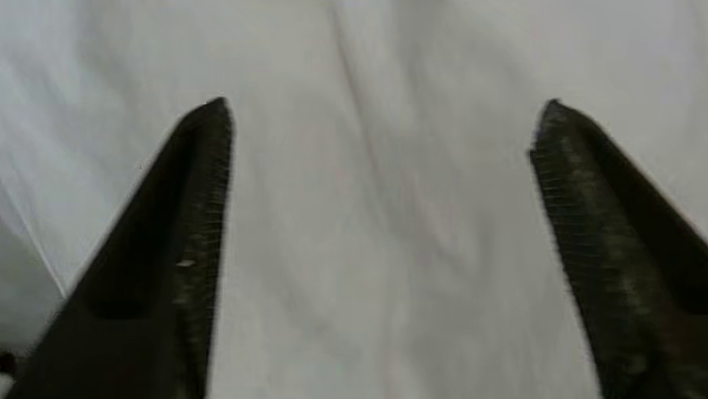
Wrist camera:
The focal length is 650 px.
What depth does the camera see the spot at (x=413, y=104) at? 36.4 centimeters
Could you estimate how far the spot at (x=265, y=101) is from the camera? 39.7 centimeters
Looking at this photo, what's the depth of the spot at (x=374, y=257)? 37.0 centimeters
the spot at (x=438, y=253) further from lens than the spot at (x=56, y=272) No
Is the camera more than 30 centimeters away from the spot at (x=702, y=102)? Yes
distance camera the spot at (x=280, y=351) 40.8 centimeters
